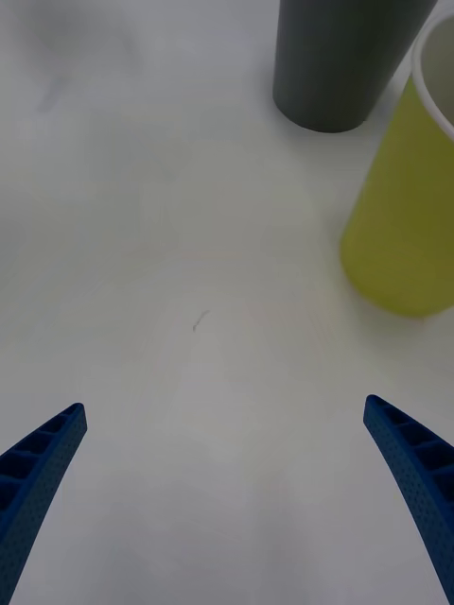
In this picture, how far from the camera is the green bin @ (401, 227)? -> 0.318 m
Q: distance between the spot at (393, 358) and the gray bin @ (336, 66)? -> 0.353 m
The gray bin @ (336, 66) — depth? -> 0.443 m
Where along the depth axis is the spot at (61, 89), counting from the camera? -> 0.514 m
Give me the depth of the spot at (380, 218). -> 0.340 m
